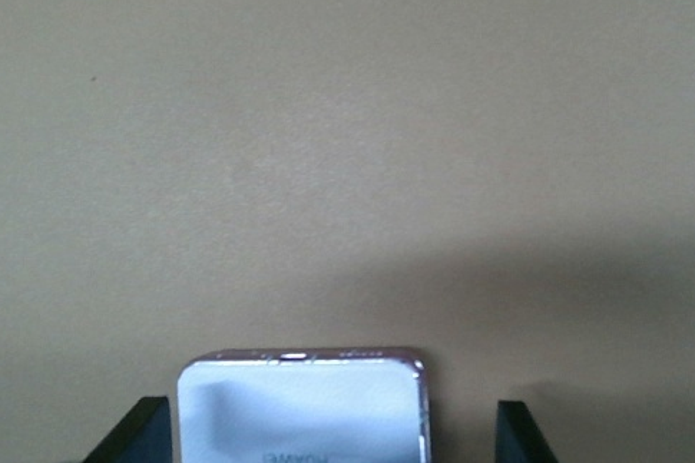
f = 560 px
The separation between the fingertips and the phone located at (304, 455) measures 0.016 m.
